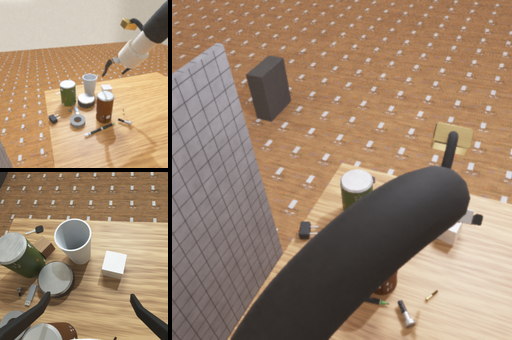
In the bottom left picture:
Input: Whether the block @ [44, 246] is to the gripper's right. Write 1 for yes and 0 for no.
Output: 0
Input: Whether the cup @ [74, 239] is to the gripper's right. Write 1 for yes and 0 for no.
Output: 0
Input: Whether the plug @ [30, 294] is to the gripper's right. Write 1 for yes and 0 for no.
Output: 0
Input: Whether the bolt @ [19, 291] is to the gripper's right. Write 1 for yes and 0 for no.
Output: 0
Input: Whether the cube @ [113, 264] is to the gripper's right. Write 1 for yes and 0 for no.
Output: 1
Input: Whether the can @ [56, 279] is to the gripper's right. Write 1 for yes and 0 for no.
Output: 0
